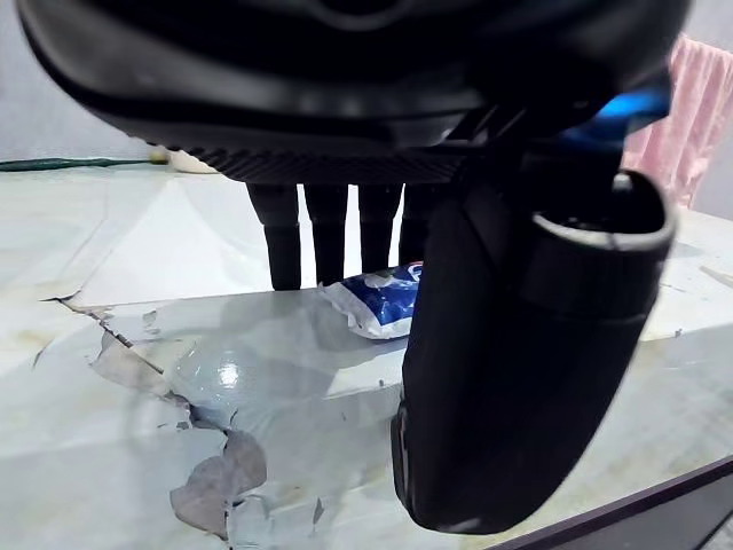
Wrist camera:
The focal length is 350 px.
In the comparison between the spot at pixel 349,359 and the spot at pixel 450,174, the closer to the camera is the spot at pixel 450,174.
Between the spot at pixel 297,304 and the spot at pixel 225,347, the one that lies farther from the camera is the spot at pixel 297,304.
In the depth comparison of the spot at pixel 671,332 and the spot at pixel 343,366, the closer one is the spot at pixel 343,366.
From the viewpoint of this photo, the spot at pixel 696,114 is 71 centimetres away.
Taking depth into account, the spot at pixel 671,332 and the spot at pixel 696,114 are 82 centimetres apart.
